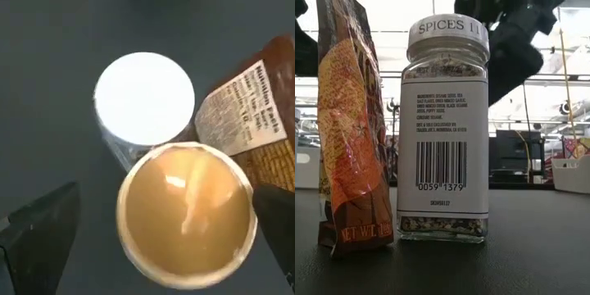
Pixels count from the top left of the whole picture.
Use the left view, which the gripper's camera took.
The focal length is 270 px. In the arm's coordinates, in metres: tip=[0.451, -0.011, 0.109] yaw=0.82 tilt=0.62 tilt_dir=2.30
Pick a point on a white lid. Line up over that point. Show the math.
White lid: pixel (144, 97)
Spot straight below the gripper: (167, 194)
Error right in the image ≈ -0.009 m
Error up in the image ≈ 0.043 m
Image right, in the arm's axes = (cos(yaw), sin(yaw)) = (cos(0.82), sin(0.82)) = (0.682, 0.731)
Image up, in the arm's axes = (-sin(yaw), cos(yaw)) = (-0.731, 0.682)
Move = error right · image right + error up · image up = -0.009 · (0.682, 0.731) + 0.043 · (-0.731, 0.682) = (-0.038, 0.023) m
New position = tip + move = (0.451, -0.011) + (-0.038, 0.023) = (0.413, 0.012) m
Distance to move = √((-0.038)² + 0.023²) = 0.044 m
Lined up before moving (within 0.02 m)? 0.044 ≥ 0.02, so no
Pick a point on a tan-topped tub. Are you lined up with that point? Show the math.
Tan-topped tub: pixel (186, 214)
Spot straight below the gripper: (167, 194)
Error right in the image ≈ 0.008 m
Error up in the image ≈ -0.008 m
Image right, in the arm's axes = (cos(yaw), sin(yaw)) = (cos(0.82), sin(0.82)) = (0.682, 0.731)
Image up, in the arm's axes = (-sin(yaw), cos(yaw)) = (-0.731, 0.682)
Move = error right · image right + error up · image up = 0.008 · (0.682, 0.731) + (-0.008) · (-0.731, 0.682) = (0.011, 0.000) m
New position = tip + move = (0.451, -0.011) + (0.011, 0.000) = (0.462, -0.011) m
Distance to move = √(0.011² + 0.000²) = 0.011 m
Lined up (within 0.02 m)? 0.011 < 0.02, so yes
